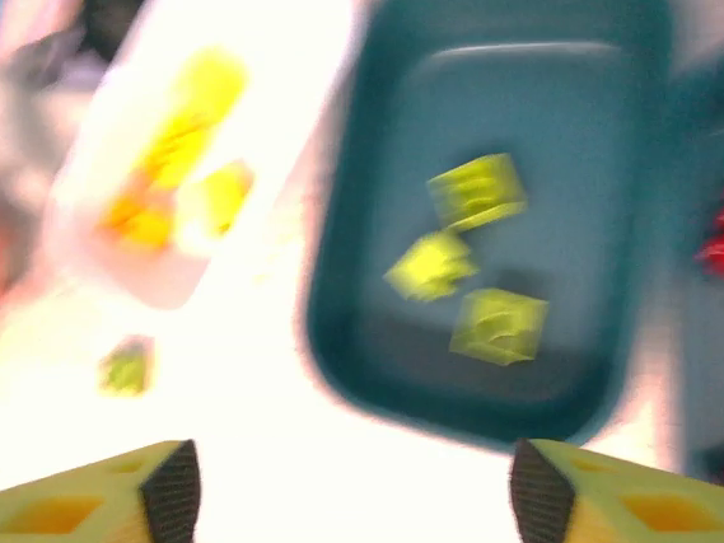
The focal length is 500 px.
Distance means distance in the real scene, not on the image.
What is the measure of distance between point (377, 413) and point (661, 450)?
0.477 ft

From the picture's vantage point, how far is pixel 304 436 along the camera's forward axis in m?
0.325

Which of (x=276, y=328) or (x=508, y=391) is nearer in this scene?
(x=508, y=391)

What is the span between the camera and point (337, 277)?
29.3 centimetres

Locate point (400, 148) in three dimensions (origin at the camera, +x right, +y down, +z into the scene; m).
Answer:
(0.025, -0.080, 0.327)

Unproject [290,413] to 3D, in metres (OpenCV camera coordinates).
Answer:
(-0.048, 0.096, 0.332)

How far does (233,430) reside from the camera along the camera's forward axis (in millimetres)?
346

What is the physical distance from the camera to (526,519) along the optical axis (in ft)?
0.288

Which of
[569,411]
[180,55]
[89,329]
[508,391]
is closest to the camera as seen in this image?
[569,411]

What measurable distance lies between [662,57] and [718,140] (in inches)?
2.13

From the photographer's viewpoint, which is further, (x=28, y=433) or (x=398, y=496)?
(x=28, y=433)

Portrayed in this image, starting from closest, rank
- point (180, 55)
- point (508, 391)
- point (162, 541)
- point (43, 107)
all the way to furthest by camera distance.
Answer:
point (162, 541) → point (508, 391) → point (180, 55) → point (43, 107)

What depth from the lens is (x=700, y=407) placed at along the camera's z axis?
0.248 meters

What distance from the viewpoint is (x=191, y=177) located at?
392 millimetres

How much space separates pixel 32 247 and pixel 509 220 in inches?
16.82

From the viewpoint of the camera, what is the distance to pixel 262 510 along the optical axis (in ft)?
1.077

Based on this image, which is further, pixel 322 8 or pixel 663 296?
pixel 322 8

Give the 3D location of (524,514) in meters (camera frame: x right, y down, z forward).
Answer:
(0.029, 0.043, 0.088)

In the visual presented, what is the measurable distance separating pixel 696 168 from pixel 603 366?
0.116 metres

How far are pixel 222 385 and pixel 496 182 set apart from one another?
0.763 ft

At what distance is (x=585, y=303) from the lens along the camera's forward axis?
0.272 m

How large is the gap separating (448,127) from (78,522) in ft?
0.975

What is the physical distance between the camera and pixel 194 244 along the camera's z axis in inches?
14.98
